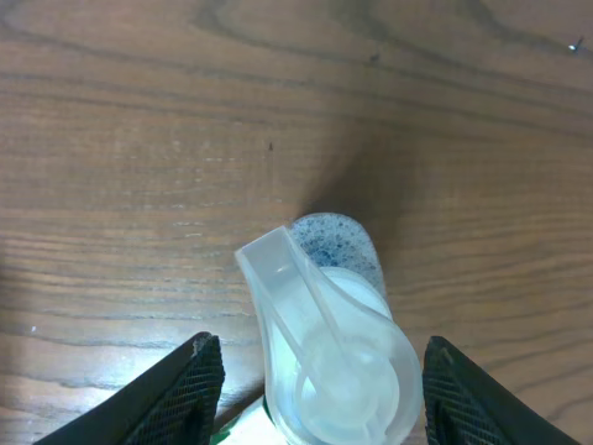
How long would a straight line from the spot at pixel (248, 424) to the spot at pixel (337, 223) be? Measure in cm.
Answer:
approx. 14.2 centimetres
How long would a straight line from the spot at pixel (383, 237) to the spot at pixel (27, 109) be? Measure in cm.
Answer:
approx. 23.5 centimetres
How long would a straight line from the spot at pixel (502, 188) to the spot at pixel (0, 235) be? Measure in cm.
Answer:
approx. 31.5 centimetres
